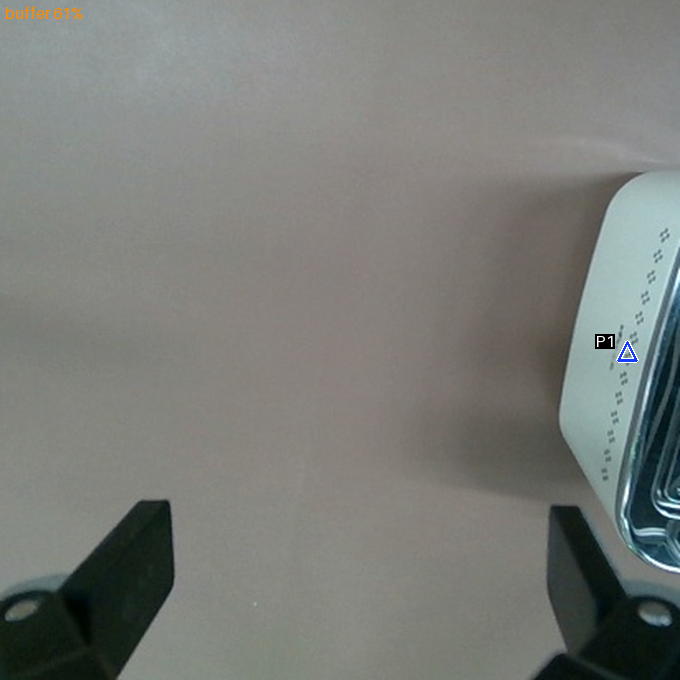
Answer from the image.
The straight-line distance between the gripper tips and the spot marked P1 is 283 millimeters.
